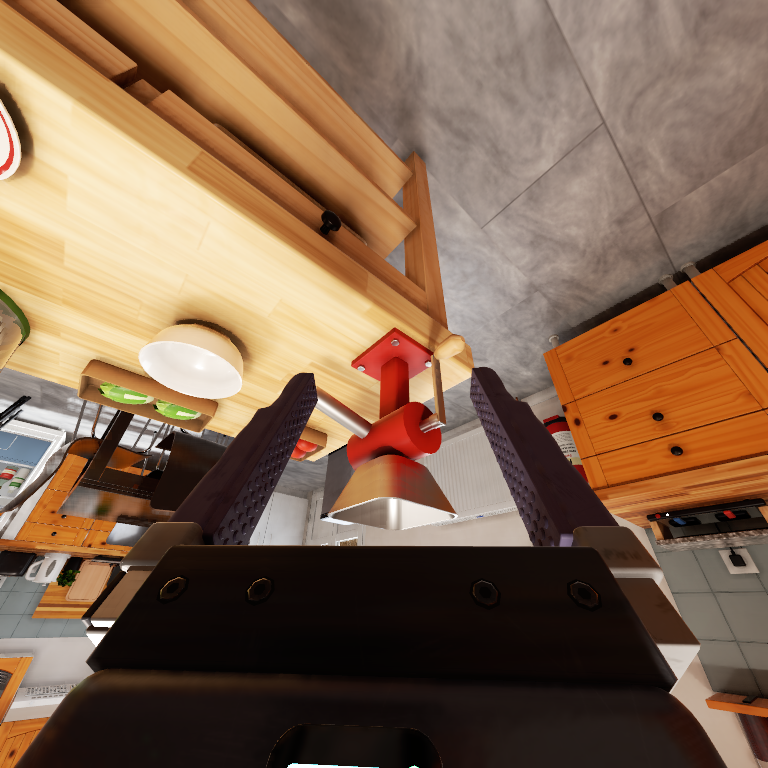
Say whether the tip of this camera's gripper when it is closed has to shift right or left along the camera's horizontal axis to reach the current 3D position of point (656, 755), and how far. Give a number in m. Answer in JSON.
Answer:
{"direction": "right", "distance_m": 0.025}

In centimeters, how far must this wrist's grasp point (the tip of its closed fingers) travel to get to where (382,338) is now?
32.9

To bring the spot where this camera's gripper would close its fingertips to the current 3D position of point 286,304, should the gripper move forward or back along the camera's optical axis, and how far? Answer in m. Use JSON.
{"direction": "forward", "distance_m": 0.277}

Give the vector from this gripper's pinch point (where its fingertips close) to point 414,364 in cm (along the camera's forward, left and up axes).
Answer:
(36.0, -4.6, 3.3)

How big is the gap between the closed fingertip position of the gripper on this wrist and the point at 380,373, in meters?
0.383

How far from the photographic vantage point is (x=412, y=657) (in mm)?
44

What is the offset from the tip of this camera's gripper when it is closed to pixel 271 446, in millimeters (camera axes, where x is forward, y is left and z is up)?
(-56, 44, -22)

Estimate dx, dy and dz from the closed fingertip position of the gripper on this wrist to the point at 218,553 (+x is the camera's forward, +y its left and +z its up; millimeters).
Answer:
(-108, 35, -32)

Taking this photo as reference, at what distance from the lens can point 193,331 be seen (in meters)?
0.433

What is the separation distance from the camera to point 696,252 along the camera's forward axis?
1.348 metres

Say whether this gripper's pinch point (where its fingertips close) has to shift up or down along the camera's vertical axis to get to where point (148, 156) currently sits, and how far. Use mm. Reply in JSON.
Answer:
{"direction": "up", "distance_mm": 216}

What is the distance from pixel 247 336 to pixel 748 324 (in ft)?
5.055

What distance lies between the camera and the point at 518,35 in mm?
854

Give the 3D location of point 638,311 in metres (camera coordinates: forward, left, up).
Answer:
(1.348, -1.075, 0.306)

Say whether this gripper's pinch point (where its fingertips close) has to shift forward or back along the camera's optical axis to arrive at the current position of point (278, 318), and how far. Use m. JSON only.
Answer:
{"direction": "forward", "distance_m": 0.299}

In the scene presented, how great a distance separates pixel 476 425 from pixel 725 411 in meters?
1.541

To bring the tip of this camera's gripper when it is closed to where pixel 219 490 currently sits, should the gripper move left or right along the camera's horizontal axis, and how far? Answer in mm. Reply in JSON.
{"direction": "left", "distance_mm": 50}

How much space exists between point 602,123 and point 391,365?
1.152 metres

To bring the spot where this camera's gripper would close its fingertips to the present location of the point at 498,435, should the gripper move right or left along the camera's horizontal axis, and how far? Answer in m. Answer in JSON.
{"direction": "right", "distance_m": 0.038}

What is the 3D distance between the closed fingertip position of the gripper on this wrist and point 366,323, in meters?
0.318
